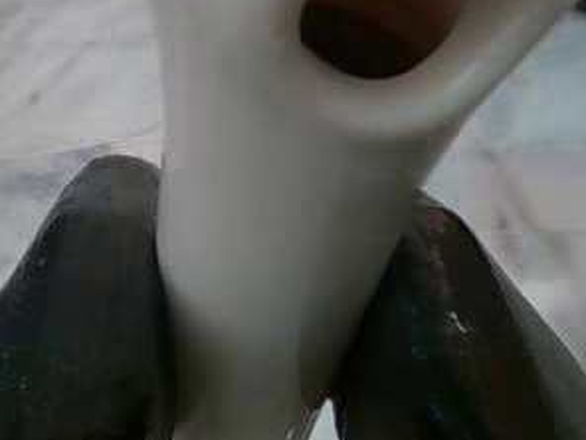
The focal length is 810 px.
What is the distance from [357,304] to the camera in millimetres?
74

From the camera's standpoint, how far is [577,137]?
30.64 inches

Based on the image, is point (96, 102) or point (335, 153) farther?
point (96, 102)

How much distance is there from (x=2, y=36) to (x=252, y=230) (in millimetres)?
875

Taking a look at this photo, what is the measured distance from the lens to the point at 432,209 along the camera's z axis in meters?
0.079

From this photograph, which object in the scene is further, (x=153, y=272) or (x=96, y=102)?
(x=96, y=102)

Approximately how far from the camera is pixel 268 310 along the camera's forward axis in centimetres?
7.0

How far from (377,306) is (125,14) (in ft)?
2.715

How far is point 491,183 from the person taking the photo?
766 millimetres

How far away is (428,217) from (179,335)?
0.026 m

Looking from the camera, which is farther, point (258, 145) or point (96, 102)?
point (96, 102)

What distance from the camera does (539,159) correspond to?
77.2 cm

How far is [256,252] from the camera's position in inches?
2.54

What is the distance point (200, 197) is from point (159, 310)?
0.011 metres

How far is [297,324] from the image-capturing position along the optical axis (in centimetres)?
7.2

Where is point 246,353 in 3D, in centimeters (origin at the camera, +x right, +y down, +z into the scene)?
(-0.4, 1.2, 7.5)

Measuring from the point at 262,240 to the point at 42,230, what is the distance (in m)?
0.022

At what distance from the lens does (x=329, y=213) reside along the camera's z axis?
0.062 m

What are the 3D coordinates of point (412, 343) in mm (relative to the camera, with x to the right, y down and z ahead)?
(9, 10, 68)

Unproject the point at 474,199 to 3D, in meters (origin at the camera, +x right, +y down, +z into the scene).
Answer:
(0.163, -0.021, 0.761)
